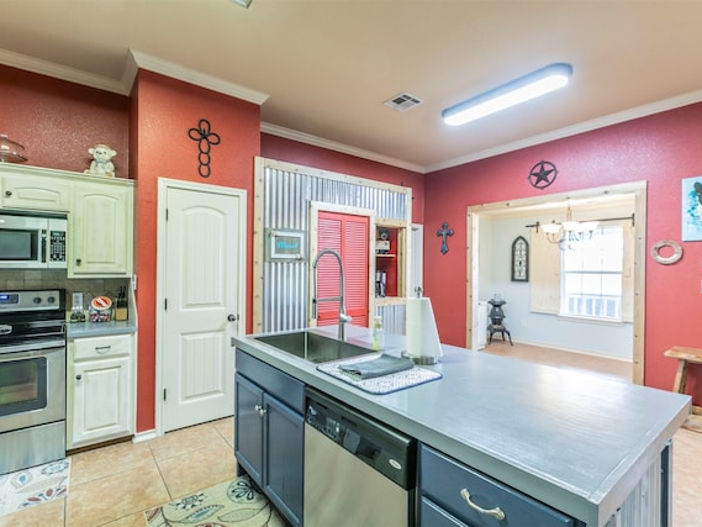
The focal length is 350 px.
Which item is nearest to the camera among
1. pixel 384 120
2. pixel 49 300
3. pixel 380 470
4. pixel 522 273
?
pixel 380 470

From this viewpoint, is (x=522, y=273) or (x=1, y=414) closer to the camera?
(x=1, y=414)

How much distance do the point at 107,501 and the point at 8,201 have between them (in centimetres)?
210

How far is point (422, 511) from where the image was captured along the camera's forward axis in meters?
1.07

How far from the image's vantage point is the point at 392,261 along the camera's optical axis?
205 inches

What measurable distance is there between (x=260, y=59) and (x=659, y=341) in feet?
15.0

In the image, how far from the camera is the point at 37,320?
2.60 m

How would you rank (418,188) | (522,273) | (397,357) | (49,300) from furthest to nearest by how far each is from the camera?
1. (522,273)
2. (418,188)
3. (49,300)
4. (397,357)

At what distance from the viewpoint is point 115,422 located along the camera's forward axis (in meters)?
2.61

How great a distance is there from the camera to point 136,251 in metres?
2.80

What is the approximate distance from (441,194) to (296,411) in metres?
4.72

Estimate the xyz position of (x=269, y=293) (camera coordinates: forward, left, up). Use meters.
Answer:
(3.51, 0.83, -0.30)

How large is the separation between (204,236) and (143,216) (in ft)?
1.60

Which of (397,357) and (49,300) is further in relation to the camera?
(49,300)

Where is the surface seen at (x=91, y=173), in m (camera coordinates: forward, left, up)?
(2.74, 2.08, 0.72)

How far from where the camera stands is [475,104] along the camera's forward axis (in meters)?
3.39

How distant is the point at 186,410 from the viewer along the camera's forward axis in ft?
9.69

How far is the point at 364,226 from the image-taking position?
14.7 feet

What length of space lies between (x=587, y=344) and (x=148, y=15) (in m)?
7.33

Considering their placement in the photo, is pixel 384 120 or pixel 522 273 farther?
pixel 522 273

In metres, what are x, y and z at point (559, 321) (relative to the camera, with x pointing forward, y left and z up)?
(6.51, -3.80, -1.06)

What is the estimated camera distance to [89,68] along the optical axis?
2.88 metres

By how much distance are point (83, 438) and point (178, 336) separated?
928mm
